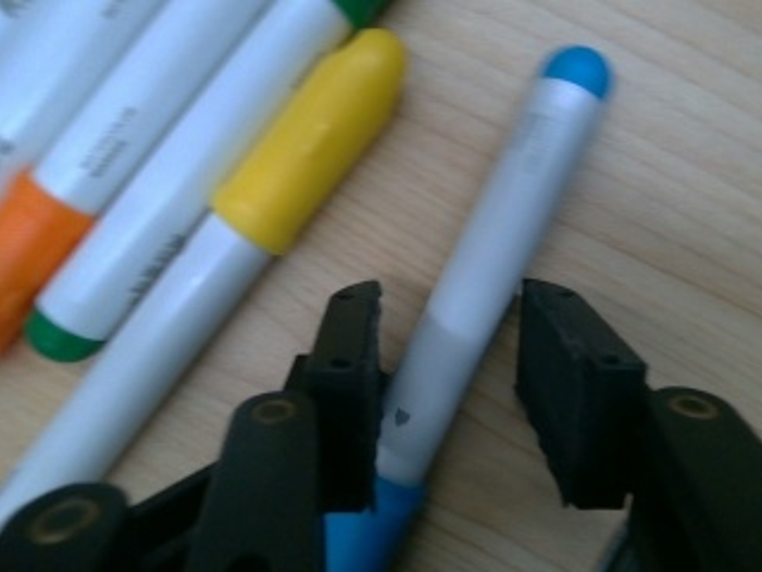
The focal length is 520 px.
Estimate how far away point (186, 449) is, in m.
0.114
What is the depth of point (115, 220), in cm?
10.0
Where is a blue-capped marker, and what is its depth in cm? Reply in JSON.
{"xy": [498, 227], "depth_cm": 9.8}
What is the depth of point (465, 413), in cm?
11.2
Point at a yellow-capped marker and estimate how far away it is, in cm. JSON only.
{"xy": [308, 144], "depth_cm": 9.6}
